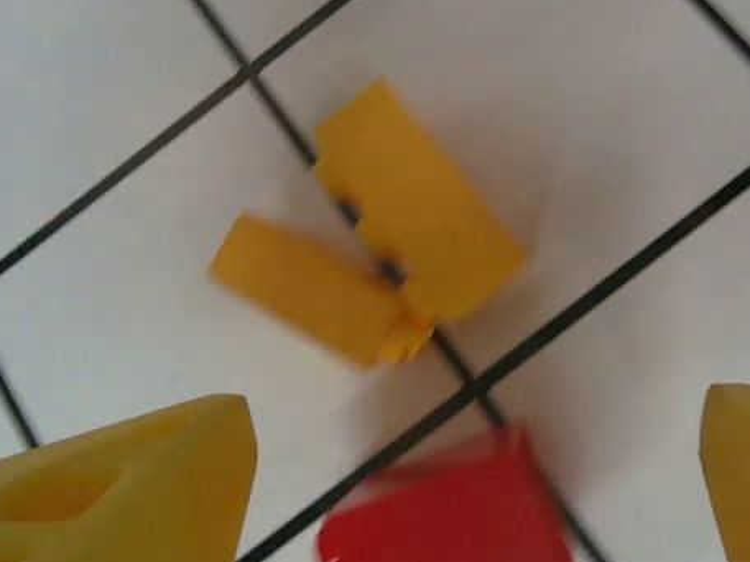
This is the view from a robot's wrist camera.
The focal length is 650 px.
Operator: If you widened the canvas to add room next to the small orange plastic brick at (x=425, y=221) on the side away from the yellow brick at (x=283, y=270), which edge would you extend, right or left?
Robot: right
Operator: Does nudging the yellow brick at (x=283, y=270) on its left side, as the camera sees it, move it closer or farther, relative to the small orange plastic brick at (x=425, y=221)?
Robot: closer
